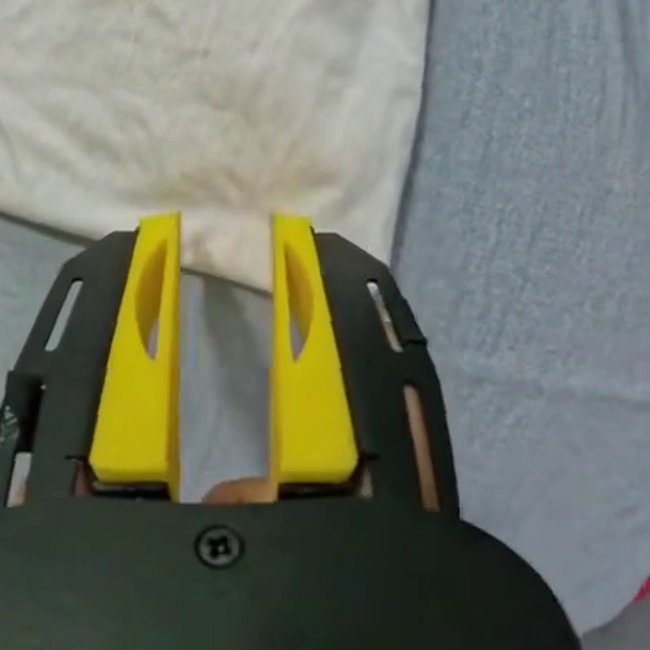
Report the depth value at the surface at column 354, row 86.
233mm
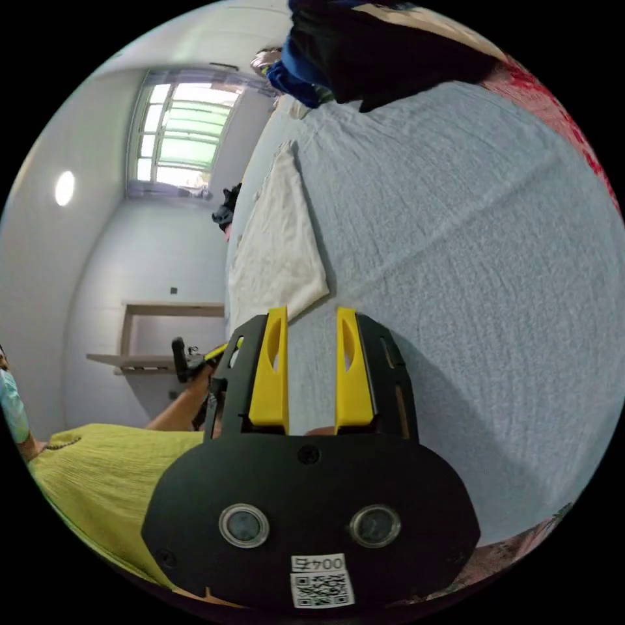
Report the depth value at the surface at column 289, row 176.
400mm
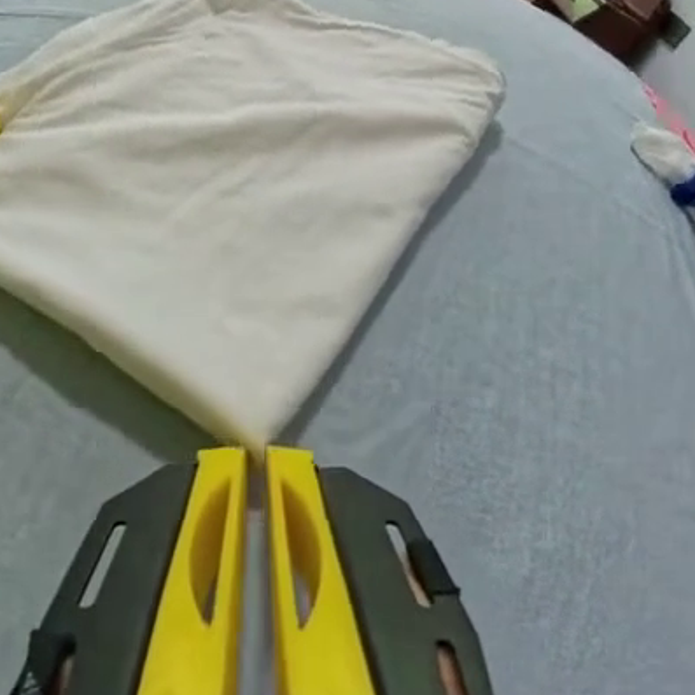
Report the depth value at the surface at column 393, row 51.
526mm
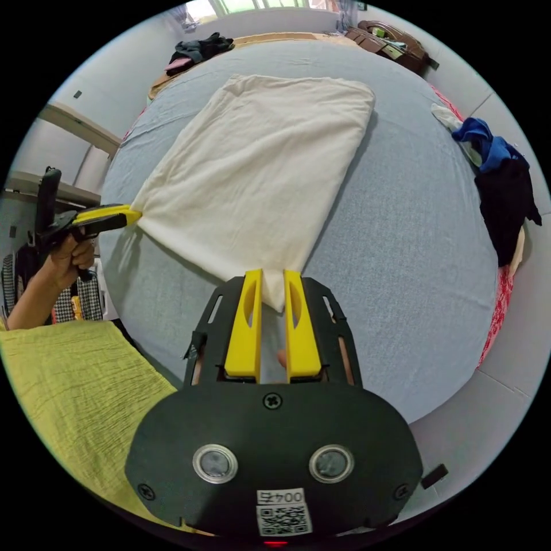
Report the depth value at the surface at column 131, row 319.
290mm
